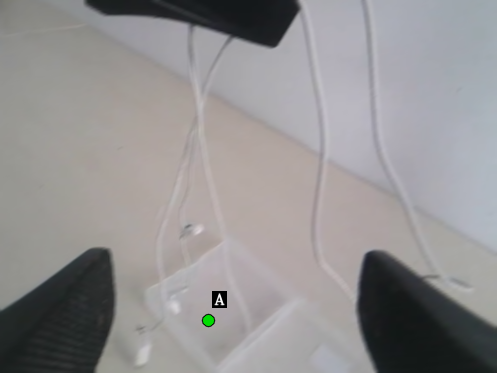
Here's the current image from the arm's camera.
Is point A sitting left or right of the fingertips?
left
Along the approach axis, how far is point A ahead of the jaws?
about 0.210 metres
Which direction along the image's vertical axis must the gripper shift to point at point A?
down
